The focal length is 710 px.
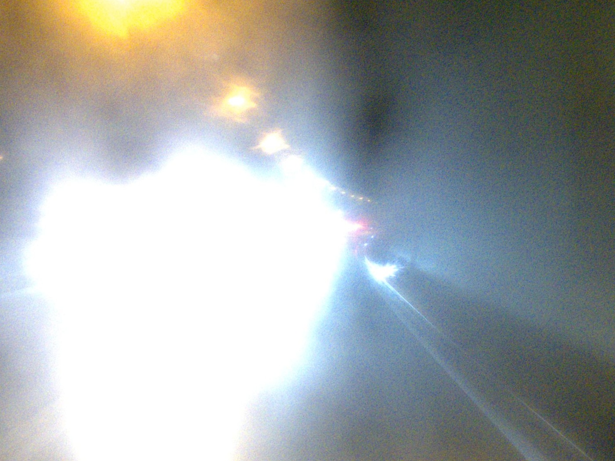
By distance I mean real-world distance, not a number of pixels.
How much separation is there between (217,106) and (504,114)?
501 inches

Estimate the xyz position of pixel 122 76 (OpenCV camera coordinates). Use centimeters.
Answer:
(-461, -367, 1777)

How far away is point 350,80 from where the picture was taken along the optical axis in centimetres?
1822

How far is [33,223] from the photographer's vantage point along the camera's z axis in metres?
18.3

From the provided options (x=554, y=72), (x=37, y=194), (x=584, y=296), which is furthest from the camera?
(x=37, y=194)

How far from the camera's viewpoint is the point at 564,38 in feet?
28.1

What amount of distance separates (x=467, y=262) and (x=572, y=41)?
7089 mm

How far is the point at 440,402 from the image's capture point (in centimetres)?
637

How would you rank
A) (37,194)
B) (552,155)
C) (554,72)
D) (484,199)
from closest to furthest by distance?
(554,72) < (552,155) < (484,199) < (37,194)

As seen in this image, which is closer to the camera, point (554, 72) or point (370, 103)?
point (554, 72)

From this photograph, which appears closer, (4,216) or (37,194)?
(4,216)

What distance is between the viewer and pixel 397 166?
98.3 ft

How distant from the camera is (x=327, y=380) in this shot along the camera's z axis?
7.13m

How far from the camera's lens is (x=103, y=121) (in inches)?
852

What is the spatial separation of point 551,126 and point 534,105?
1.48 feet

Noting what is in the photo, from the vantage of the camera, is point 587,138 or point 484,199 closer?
point 587,138

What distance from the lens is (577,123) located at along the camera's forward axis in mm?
8711

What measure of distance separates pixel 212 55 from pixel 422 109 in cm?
631

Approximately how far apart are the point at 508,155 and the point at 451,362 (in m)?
5.12

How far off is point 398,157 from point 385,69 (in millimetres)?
11653

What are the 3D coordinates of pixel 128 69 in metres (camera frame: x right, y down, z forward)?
(-4.28, -3.68, 17.01)

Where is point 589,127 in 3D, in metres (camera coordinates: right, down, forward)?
(3.32, -1.15, 8.26)

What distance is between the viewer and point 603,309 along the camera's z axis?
758cm
